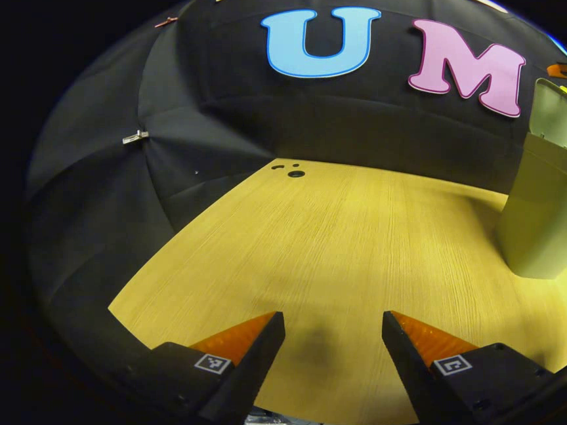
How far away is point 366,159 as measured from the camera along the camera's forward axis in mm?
621

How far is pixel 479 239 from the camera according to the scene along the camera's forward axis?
0.309 m

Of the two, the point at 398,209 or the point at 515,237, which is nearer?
the point at 515,237

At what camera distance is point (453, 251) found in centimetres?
29.9

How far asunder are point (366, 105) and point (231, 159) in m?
0.502

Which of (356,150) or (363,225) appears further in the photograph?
(356,150)

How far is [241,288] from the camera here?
295 mm

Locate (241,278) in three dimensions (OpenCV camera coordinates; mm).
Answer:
(-71, 115, 313)

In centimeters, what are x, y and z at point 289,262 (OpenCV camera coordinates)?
(0.7, 9.2, 33.7)

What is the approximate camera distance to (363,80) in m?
0.437

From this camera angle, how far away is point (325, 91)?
19.70 inches

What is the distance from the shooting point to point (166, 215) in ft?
2.331

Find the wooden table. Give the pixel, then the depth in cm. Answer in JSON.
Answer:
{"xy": [336, 243], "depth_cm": 36.5}

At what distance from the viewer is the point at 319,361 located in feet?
0.598

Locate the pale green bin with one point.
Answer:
(549, 211)

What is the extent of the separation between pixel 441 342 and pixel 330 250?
0.281m

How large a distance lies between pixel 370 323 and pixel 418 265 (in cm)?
15.2

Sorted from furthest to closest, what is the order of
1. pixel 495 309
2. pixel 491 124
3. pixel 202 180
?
pixel 202 180
pixel 491 124
pixel 495 309

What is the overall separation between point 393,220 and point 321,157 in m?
0.371
